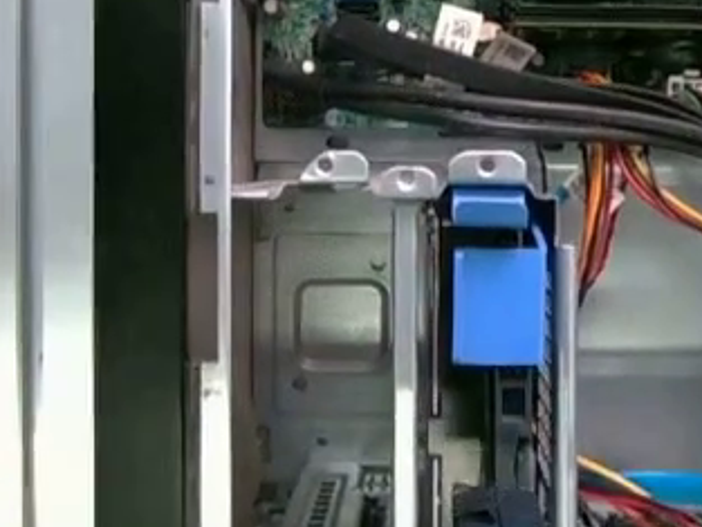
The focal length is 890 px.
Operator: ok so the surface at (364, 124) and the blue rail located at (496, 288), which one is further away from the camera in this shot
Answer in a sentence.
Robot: In terms of distance to the camera, between the surface at (364, 124) and the blue rail located at (496, 288) the larger belongs to the surface at (364, 124).
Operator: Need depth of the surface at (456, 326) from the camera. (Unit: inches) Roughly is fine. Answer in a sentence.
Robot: The camera sees the surface at (456, 326) at a depth of 8 in.
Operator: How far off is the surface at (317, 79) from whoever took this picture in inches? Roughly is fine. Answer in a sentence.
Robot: The surface at (317, 79) has a depth from the camera of 11 in.
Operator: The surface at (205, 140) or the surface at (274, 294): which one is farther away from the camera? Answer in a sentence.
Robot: Seen from the camera, of the surface at (205, 140) and the surface at (274, 294) the further one is the surface at (274, 294).
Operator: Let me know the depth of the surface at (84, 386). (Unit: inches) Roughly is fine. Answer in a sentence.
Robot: Seen from the camera, the surface at (84, 386) lies at a depth of 15 in.
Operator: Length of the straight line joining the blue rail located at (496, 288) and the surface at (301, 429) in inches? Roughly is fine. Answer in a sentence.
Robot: The straight-line distance between the blue rail located at (496, 288) and the surface at (301, 429) is 7 in.
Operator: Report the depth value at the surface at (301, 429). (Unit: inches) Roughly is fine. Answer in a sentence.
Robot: The distance between the lens and the surface at (301, 429) is 14 in.
